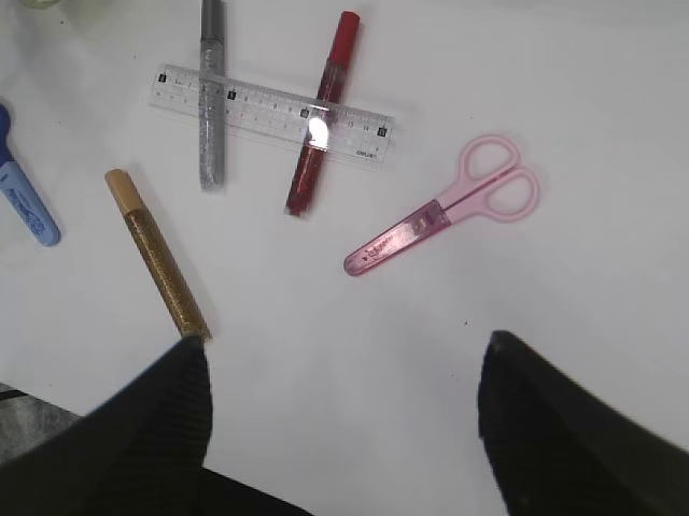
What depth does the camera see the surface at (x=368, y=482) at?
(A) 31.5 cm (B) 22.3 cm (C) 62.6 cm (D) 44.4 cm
(A)
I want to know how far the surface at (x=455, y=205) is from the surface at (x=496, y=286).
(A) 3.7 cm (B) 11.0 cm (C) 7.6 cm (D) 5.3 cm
(D)
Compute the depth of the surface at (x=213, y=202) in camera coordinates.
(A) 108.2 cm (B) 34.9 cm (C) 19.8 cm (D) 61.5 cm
(B)
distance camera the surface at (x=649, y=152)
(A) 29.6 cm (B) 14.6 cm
(A)
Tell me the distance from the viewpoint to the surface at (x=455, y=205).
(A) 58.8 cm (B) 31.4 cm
(B)
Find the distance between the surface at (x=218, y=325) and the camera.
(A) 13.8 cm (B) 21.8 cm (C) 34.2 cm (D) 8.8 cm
(C)
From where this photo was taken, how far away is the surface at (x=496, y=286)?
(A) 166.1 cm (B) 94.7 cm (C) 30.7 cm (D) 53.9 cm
(C)
